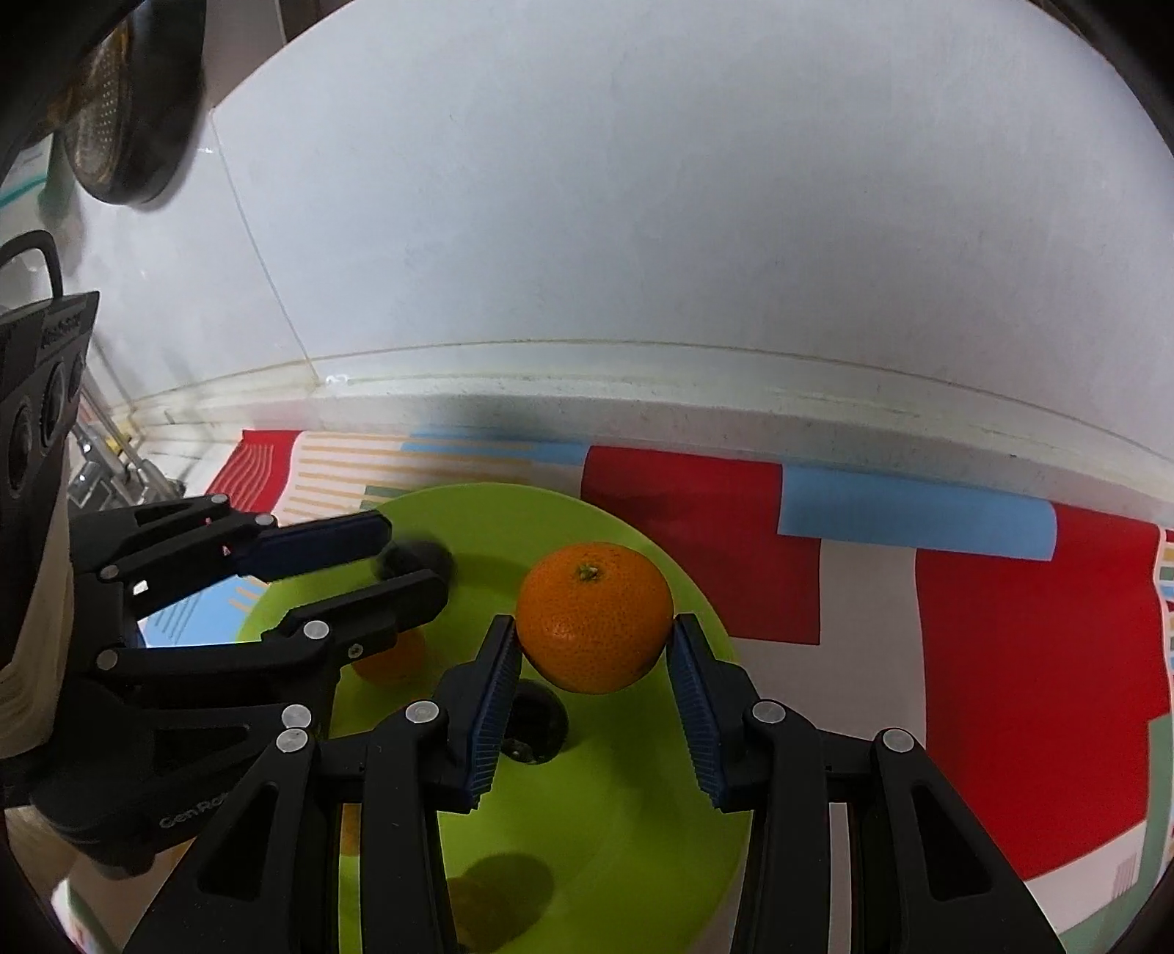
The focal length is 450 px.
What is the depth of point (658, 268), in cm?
15.2
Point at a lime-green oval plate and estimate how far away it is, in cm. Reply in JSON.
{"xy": [601, 846], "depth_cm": 10.9}
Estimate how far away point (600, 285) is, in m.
0.164
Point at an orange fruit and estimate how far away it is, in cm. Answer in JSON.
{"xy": [593, 617], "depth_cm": 9.9}
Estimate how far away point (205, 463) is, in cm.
30.4
